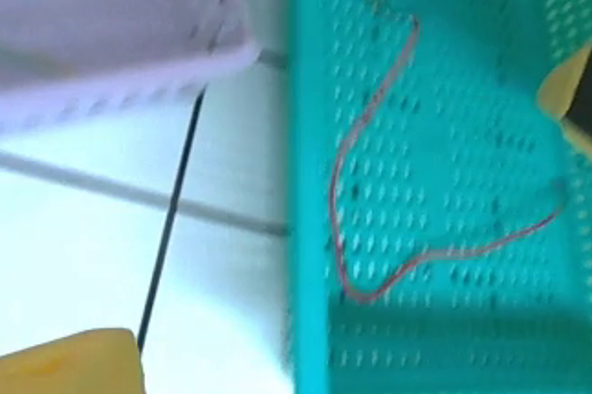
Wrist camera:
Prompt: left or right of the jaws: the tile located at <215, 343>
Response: left

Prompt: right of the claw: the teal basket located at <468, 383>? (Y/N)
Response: Y

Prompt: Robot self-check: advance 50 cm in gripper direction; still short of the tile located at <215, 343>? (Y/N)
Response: N

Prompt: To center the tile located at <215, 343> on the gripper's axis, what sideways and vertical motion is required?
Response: left 7.8 cm, then down 19.3 cm

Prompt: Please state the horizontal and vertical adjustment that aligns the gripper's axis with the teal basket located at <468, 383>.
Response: right 5.3 cm, then down 25.1 cm

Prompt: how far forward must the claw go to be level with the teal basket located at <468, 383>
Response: 22.4 cm

